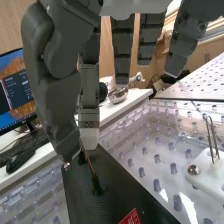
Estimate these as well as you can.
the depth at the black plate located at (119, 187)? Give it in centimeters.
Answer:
The camera is 13.7 cm from the black plate located at (119, 187).
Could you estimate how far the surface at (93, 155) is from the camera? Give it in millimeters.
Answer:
It's roughly 213 mm from the lens.
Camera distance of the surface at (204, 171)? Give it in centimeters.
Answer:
11.5 cm, roughly.
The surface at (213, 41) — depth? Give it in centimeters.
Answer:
Estimated at 210.7 cm.
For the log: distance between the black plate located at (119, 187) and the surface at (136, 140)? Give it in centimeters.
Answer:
About 9.2 cm.
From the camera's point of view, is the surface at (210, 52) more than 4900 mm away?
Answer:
no
